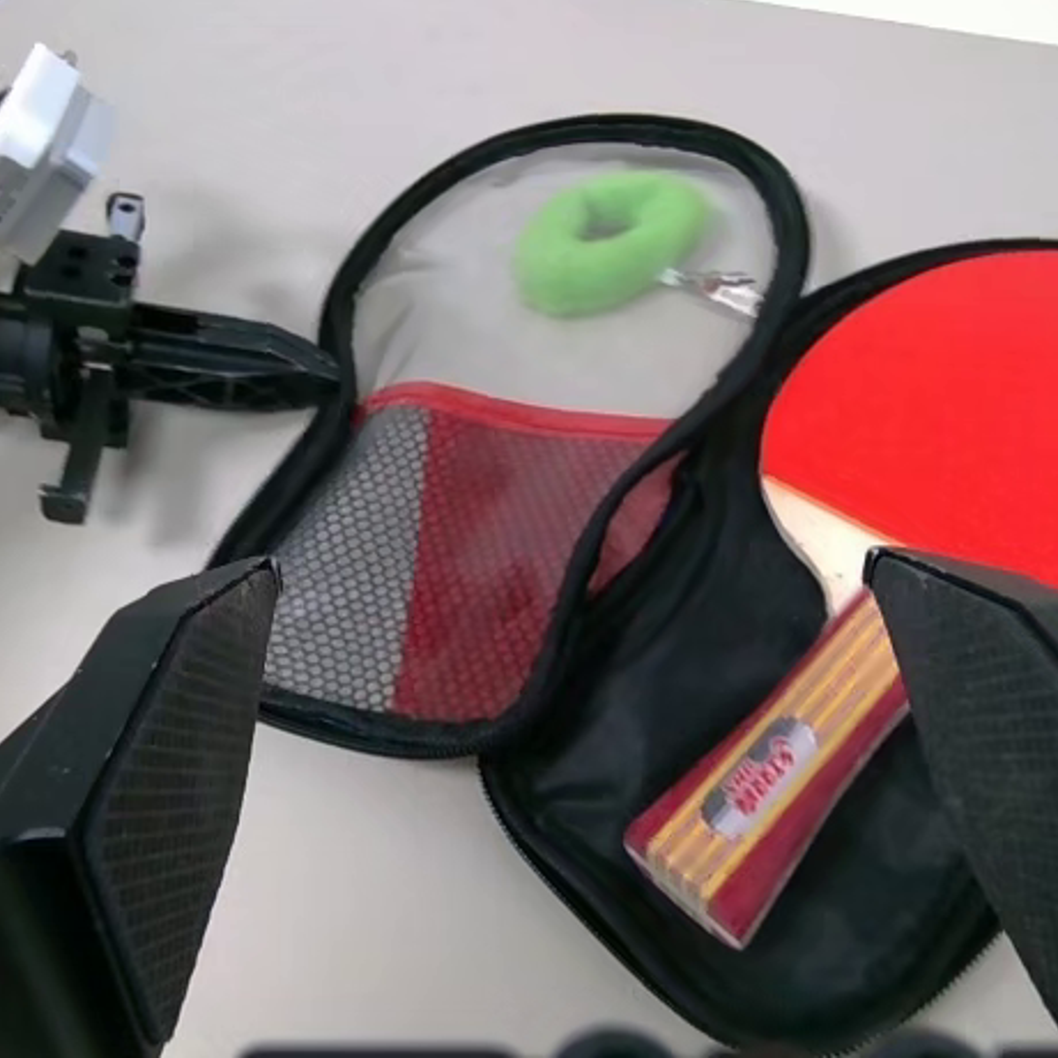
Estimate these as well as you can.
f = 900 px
Where should a robot be, right or left of the table tennis paddle, to push it away from the side edge of the picture it's nearest?
Answer:
Right
Swiping on a touchscreen showing this image from the table tennis paddle straight over to the green fuzzy charm, would the swipe go right or left?
Answer:
Left
